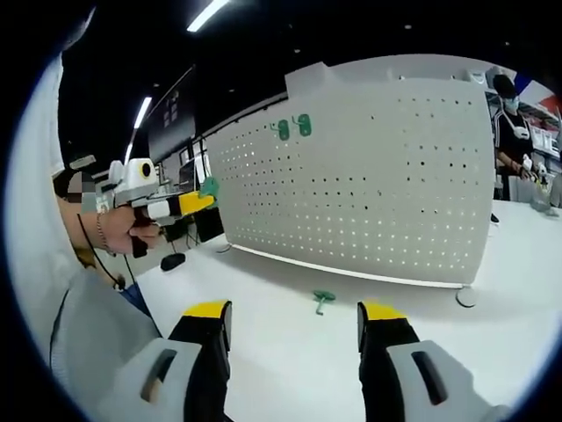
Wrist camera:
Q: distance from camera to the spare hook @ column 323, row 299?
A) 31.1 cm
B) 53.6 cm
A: A
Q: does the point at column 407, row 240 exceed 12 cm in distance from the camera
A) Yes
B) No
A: A
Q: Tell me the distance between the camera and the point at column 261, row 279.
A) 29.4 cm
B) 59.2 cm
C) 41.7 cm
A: C
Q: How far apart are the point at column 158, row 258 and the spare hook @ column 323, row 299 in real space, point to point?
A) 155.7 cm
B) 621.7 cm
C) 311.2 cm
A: C
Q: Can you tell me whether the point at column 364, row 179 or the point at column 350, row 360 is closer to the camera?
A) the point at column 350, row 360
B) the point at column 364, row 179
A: A
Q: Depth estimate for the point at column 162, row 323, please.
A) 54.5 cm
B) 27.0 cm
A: B
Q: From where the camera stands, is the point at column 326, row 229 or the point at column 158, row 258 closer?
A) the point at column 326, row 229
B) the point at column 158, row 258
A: A
